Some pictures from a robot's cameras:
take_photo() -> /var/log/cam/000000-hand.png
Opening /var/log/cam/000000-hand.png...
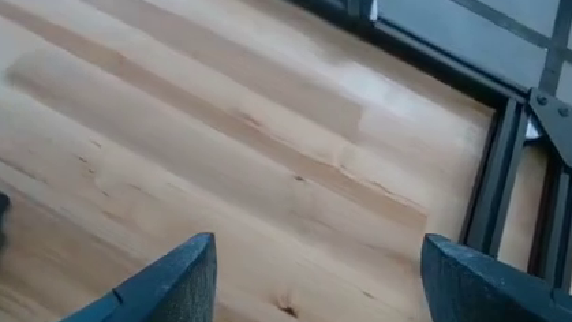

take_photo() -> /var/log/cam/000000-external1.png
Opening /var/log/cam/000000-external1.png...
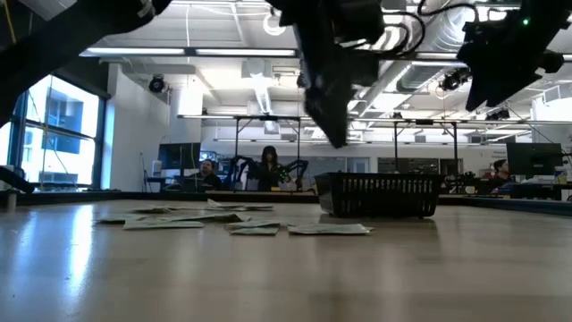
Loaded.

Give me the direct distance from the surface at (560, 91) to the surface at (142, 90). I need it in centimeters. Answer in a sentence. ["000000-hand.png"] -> It's about 178.5 cm.
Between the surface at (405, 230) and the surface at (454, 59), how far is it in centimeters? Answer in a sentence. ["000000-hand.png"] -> They're about 15.8 cm apart.
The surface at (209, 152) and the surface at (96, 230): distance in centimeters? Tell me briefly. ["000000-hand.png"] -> Looks like 8.8 cm.
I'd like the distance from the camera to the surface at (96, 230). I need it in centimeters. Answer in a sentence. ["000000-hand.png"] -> I'd say 26.8 cm.
